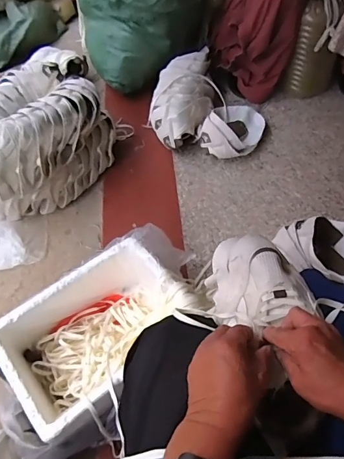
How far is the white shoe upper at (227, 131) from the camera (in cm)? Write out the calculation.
Endpoints: (197, 132), (264, 132)
Real size ≈ 21.6 cm
Apparent size = 264 − 197 = 67 px
Focal length ≈ 390 px
Distance from the camera = focal length × real size ÷ apparent size = 390 × 21.6 ÷ 67 = 125.7 cm
